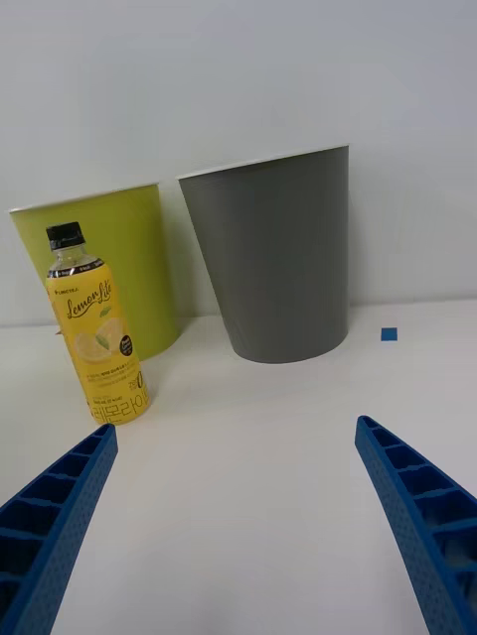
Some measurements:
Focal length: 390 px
The length of the bottle is what? Use centimetres. A rough figure will do. Digits only.
21
How wide is the bottle where the fingers would close on it? Use centimetres. A rough figure will do. Digits only.
6
Does the gray bin surpass 8.1 cm in width? Reply YES or NO.
YES.
Of the two, the bottle and the gray bin, which one is farther back?
gray bin
